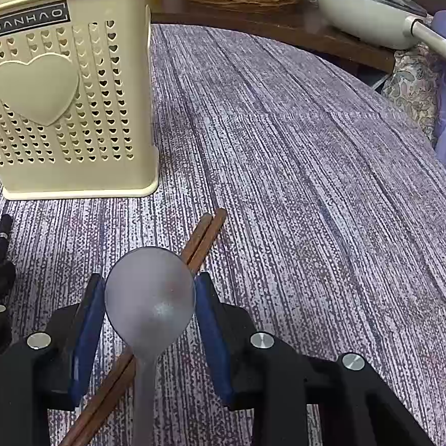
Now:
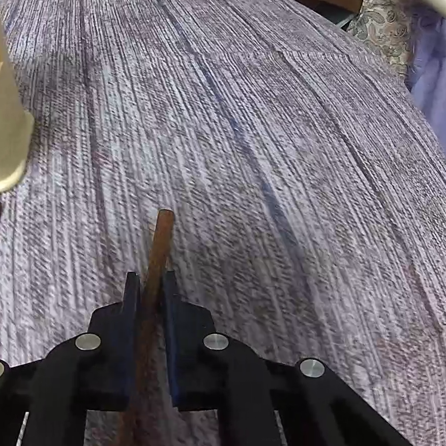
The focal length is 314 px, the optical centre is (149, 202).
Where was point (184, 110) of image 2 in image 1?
[265, 153]
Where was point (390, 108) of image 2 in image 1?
[410, 153]
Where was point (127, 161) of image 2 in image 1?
[231, 183]
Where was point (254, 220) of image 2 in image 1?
[314, 223]
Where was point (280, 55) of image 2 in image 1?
[328, 115]
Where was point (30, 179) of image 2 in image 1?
[163, 190]
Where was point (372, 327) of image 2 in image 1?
[395, 293]
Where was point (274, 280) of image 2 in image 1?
[329, 258]
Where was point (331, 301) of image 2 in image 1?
[366, 273]
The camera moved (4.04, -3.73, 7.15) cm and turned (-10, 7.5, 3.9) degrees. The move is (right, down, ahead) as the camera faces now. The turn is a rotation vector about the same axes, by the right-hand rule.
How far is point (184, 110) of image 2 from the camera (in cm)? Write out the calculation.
In image 1: (265, 153)
Lens distortion: too large to triangulate
Estimated depth ≈ 18.3 cm
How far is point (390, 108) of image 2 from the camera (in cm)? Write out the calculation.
In image 1: (410, 153)
Lens distortion: too large to triangulate
Estimated depth ≈ 19.5 cm
